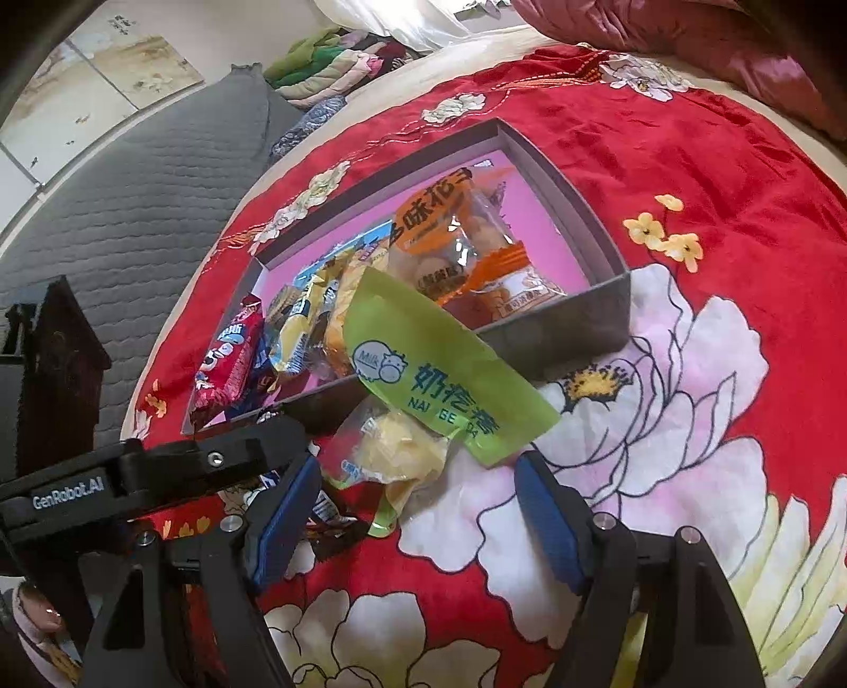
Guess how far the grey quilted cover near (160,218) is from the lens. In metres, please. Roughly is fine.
approx. 0.60 m
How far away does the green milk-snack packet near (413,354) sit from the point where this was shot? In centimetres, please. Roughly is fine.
approx. 11 cm
